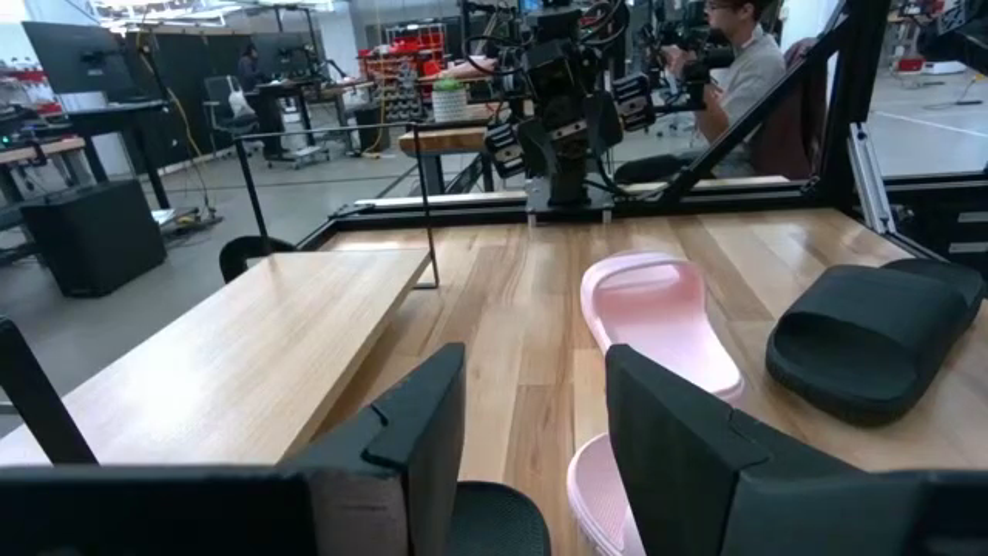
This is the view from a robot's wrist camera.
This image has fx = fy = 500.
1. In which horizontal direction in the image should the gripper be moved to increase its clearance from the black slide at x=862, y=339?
left
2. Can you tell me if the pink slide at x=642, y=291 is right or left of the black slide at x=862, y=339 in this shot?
left
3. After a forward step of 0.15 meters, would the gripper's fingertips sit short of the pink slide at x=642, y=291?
yes
